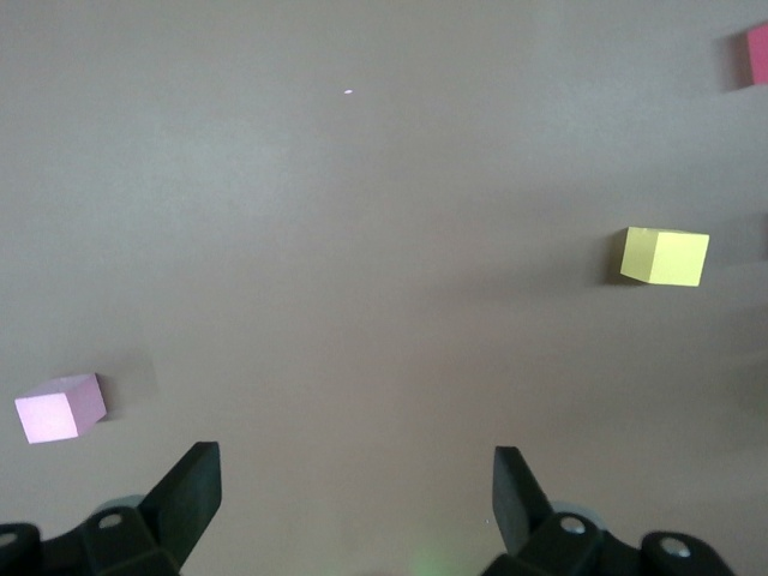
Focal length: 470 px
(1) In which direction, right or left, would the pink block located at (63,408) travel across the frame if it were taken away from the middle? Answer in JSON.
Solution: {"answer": "left"}
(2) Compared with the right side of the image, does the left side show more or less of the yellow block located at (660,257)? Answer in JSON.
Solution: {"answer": "less"}
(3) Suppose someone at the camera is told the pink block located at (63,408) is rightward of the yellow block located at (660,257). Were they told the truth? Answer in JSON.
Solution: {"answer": "no"}
